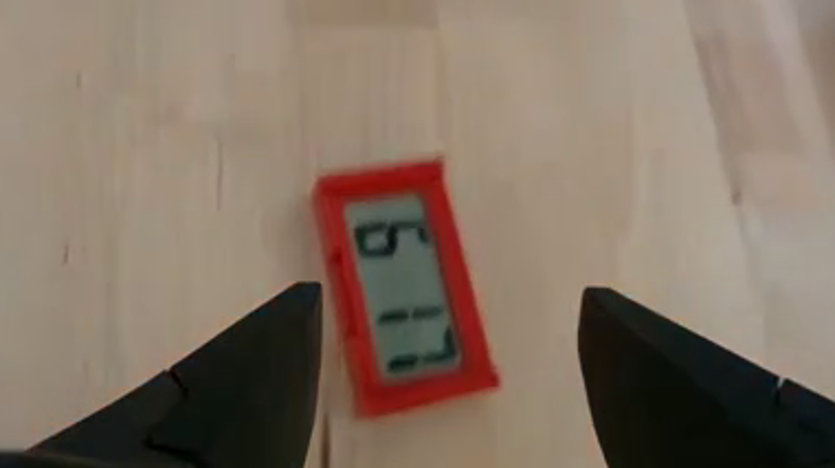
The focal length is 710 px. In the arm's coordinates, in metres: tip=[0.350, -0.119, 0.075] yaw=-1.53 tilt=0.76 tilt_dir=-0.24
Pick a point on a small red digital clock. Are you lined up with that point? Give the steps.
Small red digital clock: at (403, 286)
Where the gripper would land if lowered straight down: (356, 372)
Offset right in the picture ≈ 0.012 m
Offset up in the picture ≈ 0.022 m
Picture right, in the arm's axes = (cos(yaw), sin(yaw)) = (cos(-1.53), sin(-1.53)) = (0.041, -0.999)
Picture up, in the arm's axes = (-sin(yaw), cos(yaw)) = (0.999, 0.041)
Move = offset right · picture right + offset up · picture up = 0.012 · (0.041, -0.999) + 0.022 · (0.999, 0.041) = (0.022, -0.011) m
New position = tip + move = (0.350, -0.119) + (0.022, -0.011) = (0.372, -0.130) m
Length of the move = √(0.022² + (-0.011)²) = 0.025 m
Lined up (within 0.02 m)? 0.025 ≥ 0.02, so no
